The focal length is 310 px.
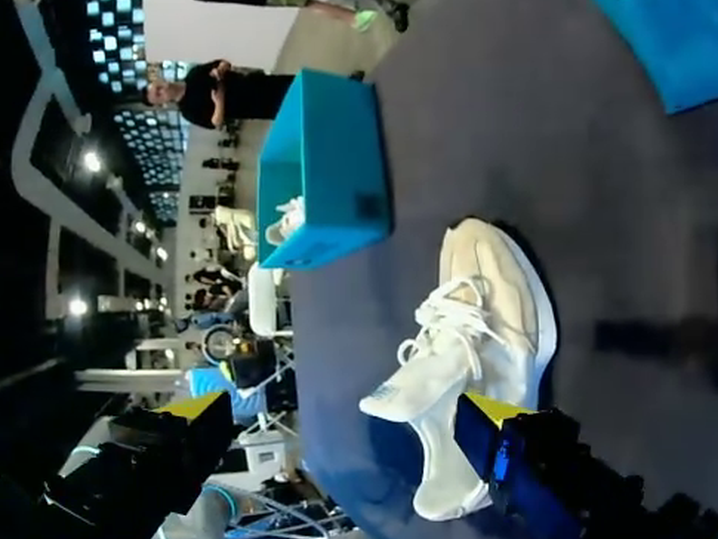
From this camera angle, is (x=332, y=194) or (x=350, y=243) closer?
(x=332, y=194)

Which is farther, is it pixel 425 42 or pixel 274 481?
pixel 274 481

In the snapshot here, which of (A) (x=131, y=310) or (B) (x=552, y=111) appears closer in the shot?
(B) (x=552, y=111)

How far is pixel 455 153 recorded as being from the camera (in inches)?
13.92

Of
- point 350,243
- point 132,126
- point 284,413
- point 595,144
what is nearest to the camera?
point 595,144

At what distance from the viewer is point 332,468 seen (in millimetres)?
698

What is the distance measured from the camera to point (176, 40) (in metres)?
3.731

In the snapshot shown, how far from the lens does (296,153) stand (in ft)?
2.457

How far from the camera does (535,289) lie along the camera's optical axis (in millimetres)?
241

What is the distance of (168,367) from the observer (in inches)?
234.42

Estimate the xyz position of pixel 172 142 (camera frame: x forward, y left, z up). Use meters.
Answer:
(6.147, 4.479, 3.142)

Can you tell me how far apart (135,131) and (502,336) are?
325.69 inches

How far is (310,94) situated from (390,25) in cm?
202.7

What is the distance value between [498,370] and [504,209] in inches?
6.50

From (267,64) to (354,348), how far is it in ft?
21.151

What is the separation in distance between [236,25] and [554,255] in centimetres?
591.5

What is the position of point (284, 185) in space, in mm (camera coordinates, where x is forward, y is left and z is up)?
(785, 193, 222)

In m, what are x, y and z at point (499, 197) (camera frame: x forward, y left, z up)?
(0.299, -0.148, 0.076)

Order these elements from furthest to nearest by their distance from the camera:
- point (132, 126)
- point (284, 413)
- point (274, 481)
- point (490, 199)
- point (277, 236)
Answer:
point (132, 126)
point (284, 413)
point (274, 481)
point (277, 236)
point (490, 199)

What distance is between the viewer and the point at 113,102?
4753 millimetres

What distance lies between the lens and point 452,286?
0.864 ft

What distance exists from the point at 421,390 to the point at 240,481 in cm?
512.9

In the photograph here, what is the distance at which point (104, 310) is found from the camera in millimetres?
5471
